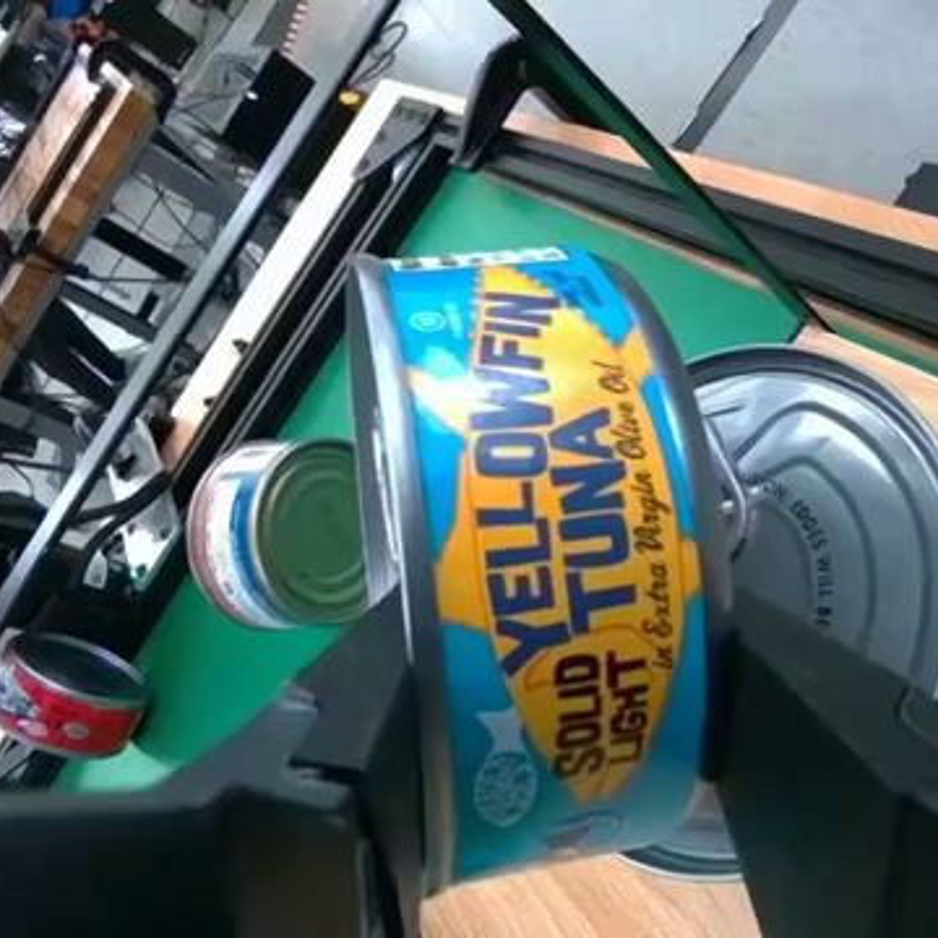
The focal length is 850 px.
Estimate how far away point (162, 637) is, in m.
0.518
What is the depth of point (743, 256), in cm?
20.1
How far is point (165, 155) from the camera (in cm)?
147.9
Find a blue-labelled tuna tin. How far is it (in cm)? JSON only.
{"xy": [889, 556], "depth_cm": 12.4}
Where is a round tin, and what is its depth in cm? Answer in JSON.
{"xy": [277, 561], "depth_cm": 33.0}
